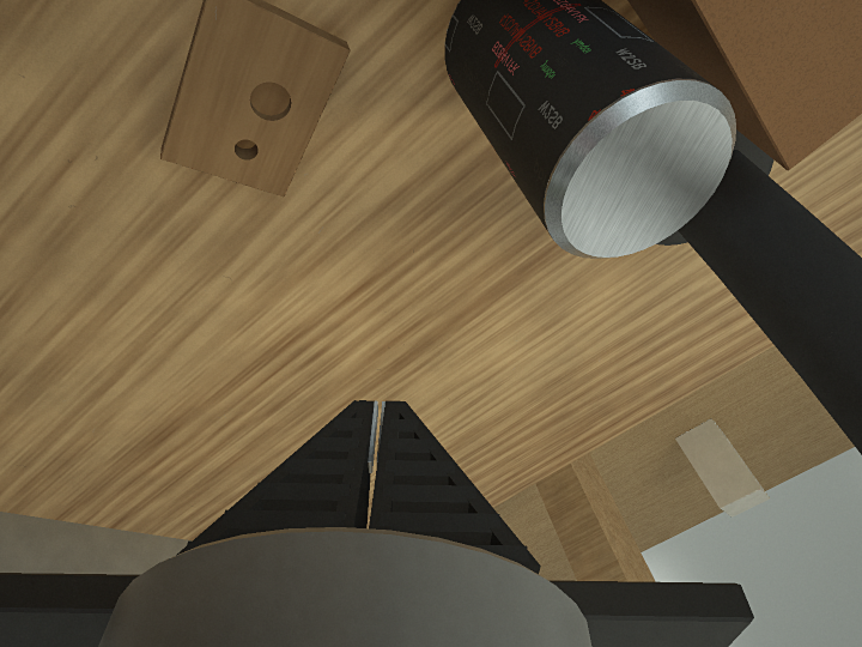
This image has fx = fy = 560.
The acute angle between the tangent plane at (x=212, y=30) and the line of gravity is 90°.
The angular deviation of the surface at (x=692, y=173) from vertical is 90°.
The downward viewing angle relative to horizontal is 40°.
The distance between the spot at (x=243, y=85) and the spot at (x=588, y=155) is 15.0cm.
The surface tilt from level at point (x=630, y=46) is 90°.
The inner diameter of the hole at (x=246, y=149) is 1.0cm.
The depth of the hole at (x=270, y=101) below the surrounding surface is 0.5cm.
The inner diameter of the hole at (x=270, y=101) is 1.7cm.
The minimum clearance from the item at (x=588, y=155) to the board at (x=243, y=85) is 4.3cm.
